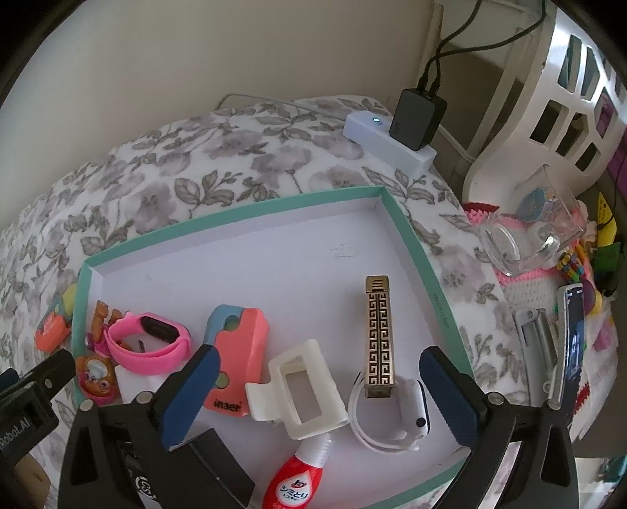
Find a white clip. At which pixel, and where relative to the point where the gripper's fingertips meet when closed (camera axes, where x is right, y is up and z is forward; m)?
[301, 389], offset (-0.010, -0.028, -0.004)

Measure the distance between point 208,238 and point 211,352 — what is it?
0.413 ft

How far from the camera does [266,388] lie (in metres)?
0.12

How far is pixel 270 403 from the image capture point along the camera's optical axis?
0.390 ft

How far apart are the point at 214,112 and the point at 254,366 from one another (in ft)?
1.29

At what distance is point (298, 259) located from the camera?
192mm

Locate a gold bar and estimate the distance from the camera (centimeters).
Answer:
(378,336), 13.3 centimeters

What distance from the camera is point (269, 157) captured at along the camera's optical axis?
251mm

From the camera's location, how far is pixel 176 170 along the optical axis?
241mm

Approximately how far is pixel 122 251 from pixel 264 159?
0.18 m

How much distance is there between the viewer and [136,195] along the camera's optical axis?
0.727 ft

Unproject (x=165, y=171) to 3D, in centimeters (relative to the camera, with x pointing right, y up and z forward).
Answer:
(-19.1, 13.1, 23.9)

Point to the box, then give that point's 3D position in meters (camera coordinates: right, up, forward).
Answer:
(406,232), at (0.072, 0.035, 0.185)

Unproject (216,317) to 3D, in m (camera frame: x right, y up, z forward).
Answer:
(-0.067, -0.028, 0.148)

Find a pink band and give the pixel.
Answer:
(149, 340)

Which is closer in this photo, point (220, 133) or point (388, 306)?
point (388, 306)

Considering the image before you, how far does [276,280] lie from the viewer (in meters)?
0.18

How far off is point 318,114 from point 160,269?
30.2cm

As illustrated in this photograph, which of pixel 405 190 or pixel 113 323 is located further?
pixel 405 190

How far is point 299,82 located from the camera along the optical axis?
32.8cm

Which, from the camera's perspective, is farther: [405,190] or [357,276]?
[405,190]
